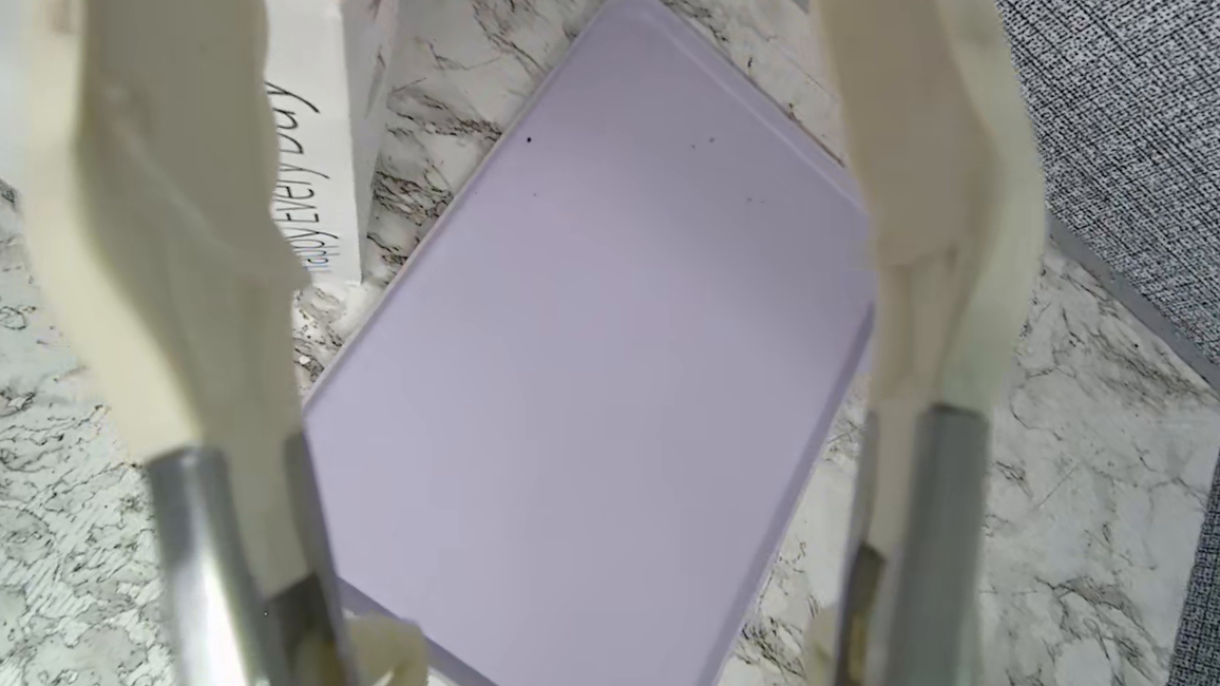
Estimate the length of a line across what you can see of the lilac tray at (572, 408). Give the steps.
True size ~ 27.0 cm
Opposite edges: (422, 243), (788, 514)
Apparent size = sqrt((788 - 422)**2 + (514 - 243)**2) = 455 px
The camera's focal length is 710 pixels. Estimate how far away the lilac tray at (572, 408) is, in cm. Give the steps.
Distance = focal length * true size / apparent size = 710 * 27.0 / 455 = 42.1 cm
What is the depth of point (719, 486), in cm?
43.0
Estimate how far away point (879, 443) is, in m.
0.070
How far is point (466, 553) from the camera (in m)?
0.376
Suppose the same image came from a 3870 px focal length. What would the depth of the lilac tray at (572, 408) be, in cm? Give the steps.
Distance = focal length * true size / apparent size = 3870 * 27.0 / 455 = 229.6 cm
